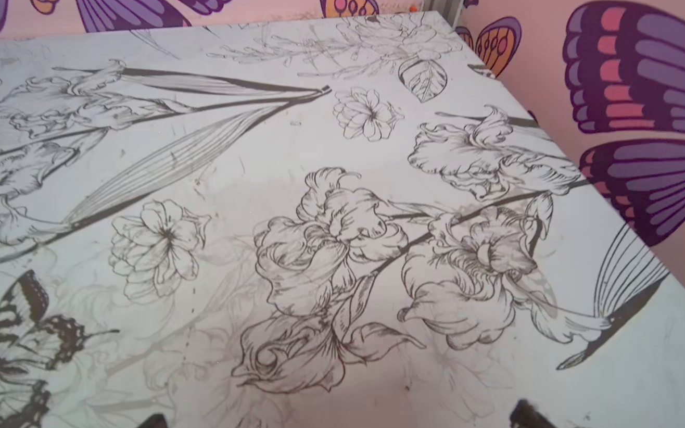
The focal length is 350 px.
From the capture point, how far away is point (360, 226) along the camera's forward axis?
225mm

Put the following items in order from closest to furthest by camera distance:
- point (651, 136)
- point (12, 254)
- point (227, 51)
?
1. point (12, 254)
2. point (651, 136)
3. point (227, 51)

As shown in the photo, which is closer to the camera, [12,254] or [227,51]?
[12,254]

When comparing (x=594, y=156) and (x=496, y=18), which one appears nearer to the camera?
(x=594, y=156)

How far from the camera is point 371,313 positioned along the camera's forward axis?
190mm

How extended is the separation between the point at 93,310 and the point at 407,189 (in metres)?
0.198

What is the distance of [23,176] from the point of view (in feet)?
0.742

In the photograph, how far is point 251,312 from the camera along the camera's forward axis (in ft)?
0.605

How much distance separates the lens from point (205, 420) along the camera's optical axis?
0.152 meters

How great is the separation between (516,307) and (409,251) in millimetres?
67

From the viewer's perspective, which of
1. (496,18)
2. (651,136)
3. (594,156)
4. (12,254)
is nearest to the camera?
(12,254)

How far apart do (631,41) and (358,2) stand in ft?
0.919

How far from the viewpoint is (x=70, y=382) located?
156 millimetres

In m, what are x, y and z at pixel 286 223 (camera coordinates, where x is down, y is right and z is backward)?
(0.006, -0.035, -0.222)

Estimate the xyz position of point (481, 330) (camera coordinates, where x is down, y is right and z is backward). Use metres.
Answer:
(0.059, 0.076, -0.189)

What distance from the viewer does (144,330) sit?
0.173m

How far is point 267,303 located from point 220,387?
1.74 inches

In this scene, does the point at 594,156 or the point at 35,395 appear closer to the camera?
the point at 35,395

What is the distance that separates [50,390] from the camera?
15.4 centimetres

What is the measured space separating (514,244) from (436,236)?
51 millimetres

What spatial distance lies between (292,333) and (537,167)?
221 mm

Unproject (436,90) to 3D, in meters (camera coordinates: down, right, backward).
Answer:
(-0.105, 0.086, -0.328)

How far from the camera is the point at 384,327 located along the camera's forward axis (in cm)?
18.5
